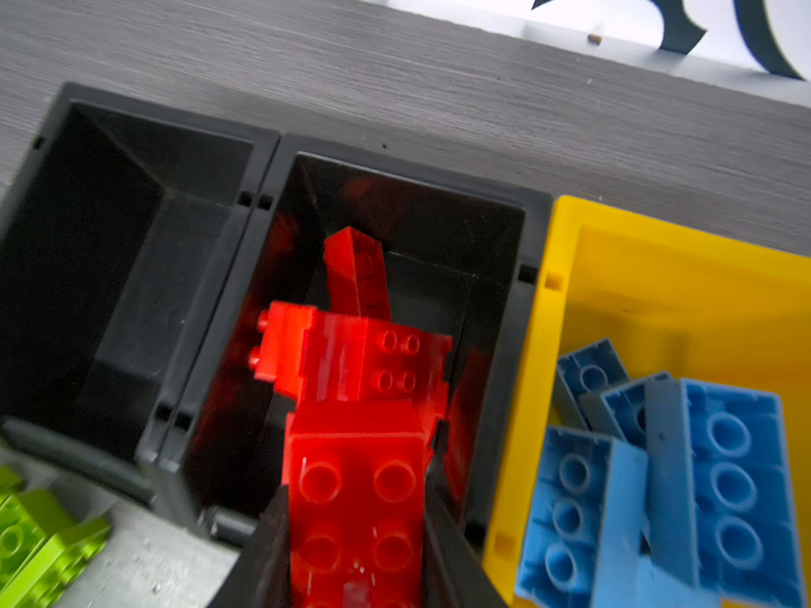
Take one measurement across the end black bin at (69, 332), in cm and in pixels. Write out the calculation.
True size ≈ 18.0 cm
Opposite edges: (27, 452), (150, 104)
Size in pixels = √((150 − 27)² + (452 − 104)²) = 369 px
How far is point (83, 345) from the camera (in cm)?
20.9
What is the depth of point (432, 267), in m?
0.215
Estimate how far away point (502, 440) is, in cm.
11.6
